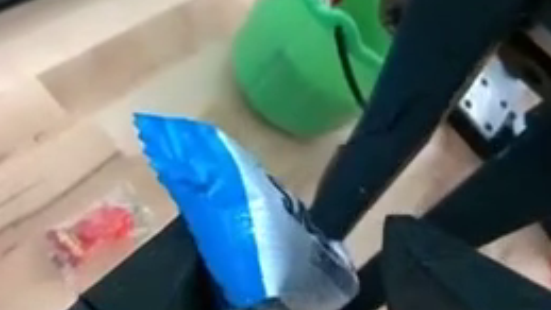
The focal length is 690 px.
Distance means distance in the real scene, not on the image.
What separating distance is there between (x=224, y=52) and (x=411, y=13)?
1.441 feet

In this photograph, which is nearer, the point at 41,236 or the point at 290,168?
the point at 41,236

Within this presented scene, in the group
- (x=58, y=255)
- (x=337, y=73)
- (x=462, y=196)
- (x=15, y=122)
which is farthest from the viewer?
(x=337, y=73)

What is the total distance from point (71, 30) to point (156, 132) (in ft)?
1.371

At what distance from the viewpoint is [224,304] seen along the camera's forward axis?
0.308 feet

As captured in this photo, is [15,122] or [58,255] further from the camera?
[15,122]

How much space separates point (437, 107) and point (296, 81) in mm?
365

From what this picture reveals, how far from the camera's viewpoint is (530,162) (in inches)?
5.21

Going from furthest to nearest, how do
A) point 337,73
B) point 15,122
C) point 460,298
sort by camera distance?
point 337,73 > point 15,122 > point 460,298

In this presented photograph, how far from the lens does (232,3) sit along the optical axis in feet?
1.972

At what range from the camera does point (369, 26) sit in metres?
0.578

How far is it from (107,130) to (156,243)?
0.388 meters

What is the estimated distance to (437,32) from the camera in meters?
0.134

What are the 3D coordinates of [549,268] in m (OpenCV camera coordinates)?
(0.259, 0.107, 0.672)

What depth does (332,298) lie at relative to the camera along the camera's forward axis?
121 mm

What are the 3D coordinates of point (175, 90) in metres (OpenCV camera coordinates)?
(-0.076, -0.049, 0.517)

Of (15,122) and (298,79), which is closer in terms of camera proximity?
(15,122)

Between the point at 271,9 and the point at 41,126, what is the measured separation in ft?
0.582

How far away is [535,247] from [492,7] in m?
0.596

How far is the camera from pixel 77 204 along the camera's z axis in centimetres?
42.7

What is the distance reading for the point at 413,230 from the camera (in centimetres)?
10.0

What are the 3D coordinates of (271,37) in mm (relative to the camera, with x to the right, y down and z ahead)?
(-4, -85, 493)

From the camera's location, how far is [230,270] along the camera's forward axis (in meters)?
0.093
